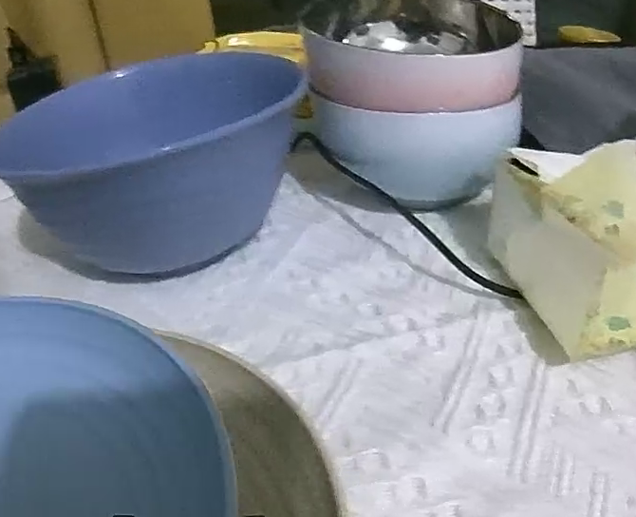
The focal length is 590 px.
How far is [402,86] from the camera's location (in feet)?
0.828

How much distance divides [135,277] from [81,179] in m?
0.087

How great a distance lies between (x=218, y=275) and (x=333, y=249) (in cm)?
5.8

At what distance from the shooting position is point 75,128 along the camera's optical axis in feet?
1.015

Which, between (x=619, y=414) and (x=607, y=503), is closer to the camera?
(x=607, y=503)

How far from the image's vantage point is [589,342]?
0.196 meters

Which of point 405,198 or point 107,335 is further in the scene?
point 405,198

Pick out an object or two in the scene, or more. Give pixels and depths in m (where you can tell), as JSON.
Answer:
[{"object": "cable", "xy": [423, 230]}, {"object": "beige plate", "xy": [289, 451], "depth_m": 0.174}, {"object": "tissue pack", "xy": [630, 252], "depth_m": 0.190}]

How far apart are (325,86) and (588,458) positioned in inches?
7.89

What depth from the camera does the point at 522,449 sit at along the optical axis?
0.597 ft

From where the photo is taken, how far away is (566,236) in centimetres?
20.3

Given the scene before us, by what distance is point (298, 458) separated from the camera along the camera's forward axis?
17.1 cm

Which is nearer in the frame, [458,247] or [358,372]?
[358,372]

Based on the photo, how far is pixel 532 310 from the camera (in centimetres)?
24.1

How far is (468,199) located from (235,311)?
0.147 metres

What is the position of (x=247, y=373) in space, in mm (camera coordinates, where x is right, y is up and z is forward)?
(-25, -40, 200)

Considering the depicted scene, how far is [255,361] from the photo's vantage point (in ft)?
0.746

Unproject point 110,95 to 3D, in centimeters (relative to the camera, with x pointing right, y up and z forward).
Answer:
(-11.6, 10.0, 31.9)
